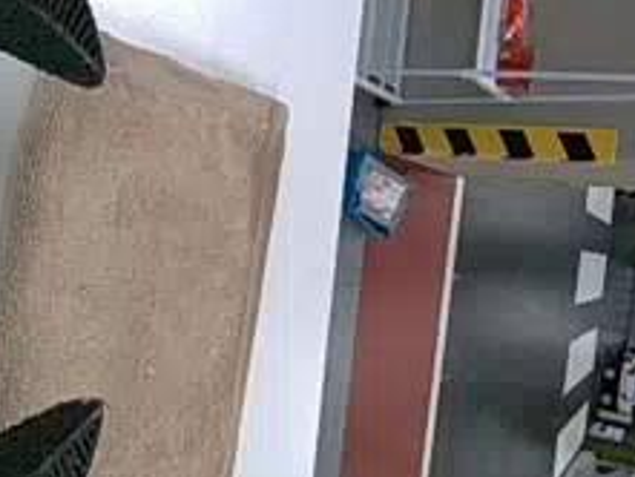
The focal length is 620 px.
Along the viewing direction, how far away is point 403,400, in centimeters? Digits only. 281.8
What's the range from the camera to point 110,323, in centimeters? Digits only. 29.8
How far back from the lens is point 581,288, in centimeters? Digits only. 637.3
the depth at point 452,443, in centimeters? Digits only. 344.9
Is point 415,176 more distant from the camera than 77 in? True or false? true
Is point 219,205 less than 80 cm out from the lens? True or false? true
